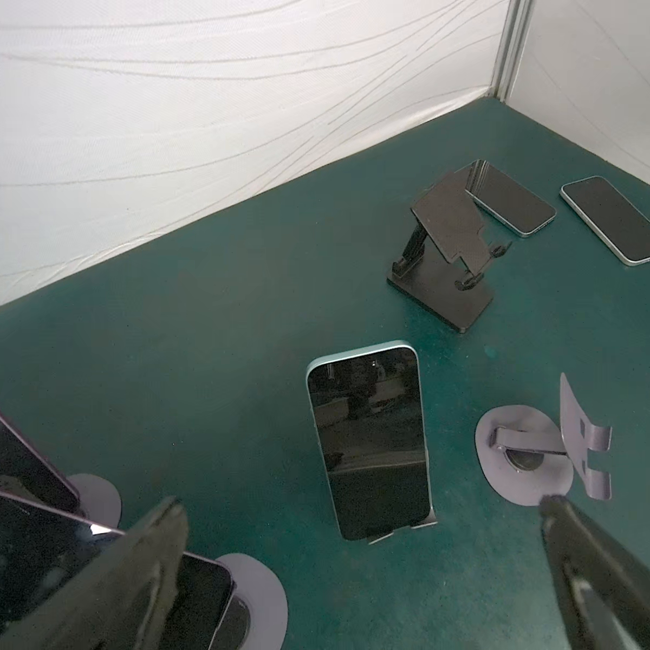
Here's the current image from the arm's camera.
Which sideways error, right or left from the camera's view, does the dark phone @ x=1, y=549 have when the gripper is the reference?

left

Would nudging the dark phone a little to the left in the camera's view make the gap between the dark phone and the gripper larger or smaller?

larger

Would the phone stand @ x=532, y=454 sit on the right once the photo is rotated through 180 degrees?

no

